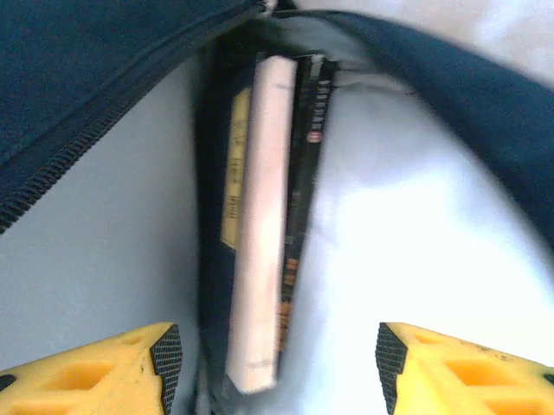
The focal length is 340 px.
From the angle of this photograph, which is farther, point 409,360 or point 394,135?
point 394,135

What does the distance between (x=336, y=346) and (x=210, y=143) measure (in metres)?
0.158

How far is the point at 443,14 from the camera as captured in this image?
0.152 meters

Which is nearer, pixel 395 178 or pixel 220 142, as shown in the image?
pixel 395 178

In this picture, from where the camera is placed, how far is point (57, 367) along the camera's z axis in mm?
67

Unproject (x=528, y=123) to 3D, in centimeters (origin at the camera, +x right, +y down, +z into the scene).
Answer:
(9.1, -3.2, 12.1)

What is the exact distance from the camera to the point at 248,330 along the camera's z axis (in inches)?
7.76

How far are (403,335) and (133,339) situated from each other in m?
0.064

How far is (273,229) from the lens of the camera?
19.4 centimetres

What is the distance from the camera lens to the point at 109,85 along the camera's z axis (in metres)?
0.112

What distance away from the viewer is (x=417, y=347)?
2.88 inches

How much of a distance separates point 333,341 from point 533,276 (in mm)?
132

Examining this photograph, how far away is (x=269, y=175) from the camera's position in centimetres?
18.9

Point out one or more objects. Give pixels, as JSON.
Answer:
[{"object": "backpack", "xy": [86, 70]}]

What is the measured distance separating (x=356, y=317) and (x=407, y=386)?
0.138 m

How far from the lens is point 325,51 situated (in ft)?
0.603

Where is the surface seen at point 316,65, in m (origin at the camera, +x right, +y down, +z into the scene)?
(0.022, -0.082, 0.190)

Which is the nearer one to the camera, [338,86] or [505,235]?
[505,235]
